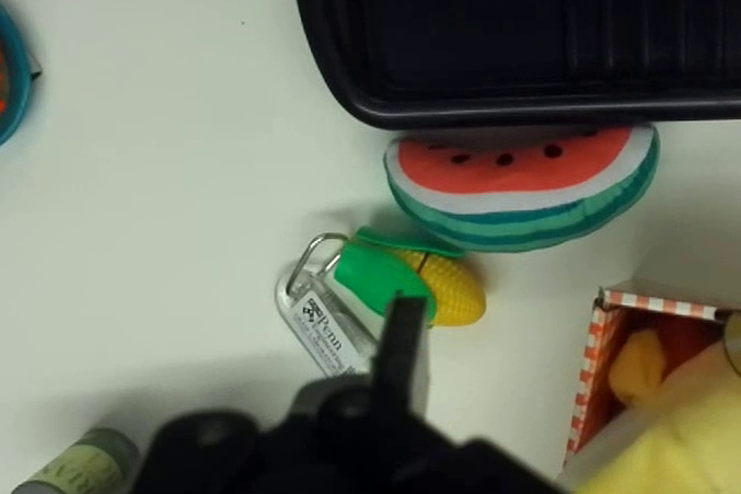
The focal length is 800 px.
Prompt: Would you mind estimating how wide the watermelon plush is? (Unit: metres) Tell me briefly.
Response: I'd say 0.047 m.

Prompt: How long is the watermelon plush at its longest point? (Unit: metres) Tell me briefly.
Response: I make the watermelon plush about 0.122 m.

